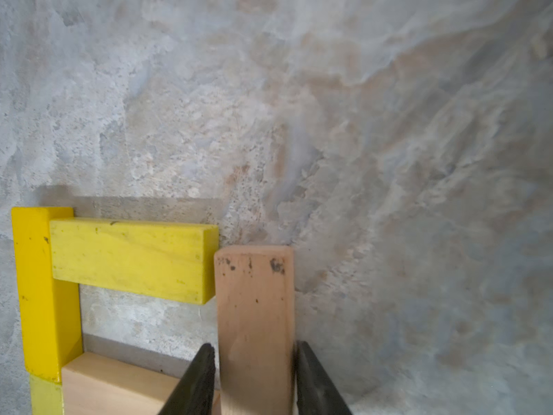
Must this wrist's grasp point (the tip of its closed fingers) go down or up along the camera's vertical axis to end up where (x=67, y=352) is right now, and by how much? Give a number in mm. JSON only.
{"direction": "down", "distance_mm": 22}

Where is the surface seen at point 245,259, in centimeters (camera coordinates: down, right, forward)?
(1.7, -1.1, 8.0)

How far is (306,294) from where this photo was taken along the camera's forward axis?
95mm

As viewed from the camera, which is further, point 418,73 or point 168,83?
point 168,83

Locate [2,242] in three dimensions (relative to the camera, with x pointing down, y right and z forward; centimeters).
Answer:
(2.2, -18.8, 13.9)

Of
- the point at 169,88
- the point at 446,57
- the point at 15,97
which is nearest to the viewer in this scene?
the point at 446,57

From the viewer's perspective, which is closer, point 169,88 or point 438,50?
point 438,50

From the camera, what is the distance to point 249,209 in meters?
0.098

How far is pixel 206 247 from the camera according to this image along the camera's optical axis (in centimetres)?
9.0

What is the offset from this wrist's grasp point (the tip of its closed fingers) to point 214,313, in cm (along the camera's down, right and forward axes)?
(-0.9, -1.9, 1.3)

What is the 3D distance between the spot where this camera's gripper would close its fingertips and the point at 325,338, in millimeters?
30

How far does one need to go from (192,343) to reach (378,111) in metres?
0.123

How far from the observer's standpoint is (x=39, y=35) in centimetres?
12.0

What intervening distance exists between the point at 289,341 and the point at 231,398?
31 mm

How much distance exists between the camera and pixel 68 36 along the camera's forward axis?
116 millimetres

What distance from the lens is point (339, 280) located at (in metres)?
0.092

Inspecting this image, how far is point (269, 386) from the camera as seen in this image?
81 mm

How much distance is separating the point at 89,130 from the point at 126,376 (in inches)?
4.80

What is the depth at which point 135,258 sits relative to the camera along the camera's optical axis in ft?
0.315

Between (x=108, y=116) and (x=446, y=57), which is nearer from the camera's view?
(x=446, y=57)

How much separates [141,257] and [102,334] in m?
0.069

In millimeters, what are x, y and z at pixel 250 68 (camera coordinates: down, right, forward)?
(-52, -11, 96)

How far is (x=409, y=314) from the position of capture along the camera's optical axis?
0.286 ft

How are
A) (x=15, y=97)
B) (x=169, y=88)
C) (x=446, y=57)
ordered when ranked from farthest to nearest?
(x=15, y=97), (x=169, y=88), (x=446, y=57)

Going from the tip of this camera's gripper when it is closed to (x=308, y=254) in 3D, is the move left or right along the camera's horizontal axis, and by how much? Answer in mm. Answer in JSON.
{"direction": "right", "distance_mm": 22}

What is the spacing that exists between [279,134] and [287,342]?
0.237 feet

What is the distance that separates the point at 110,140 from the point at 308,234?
0.356 feet
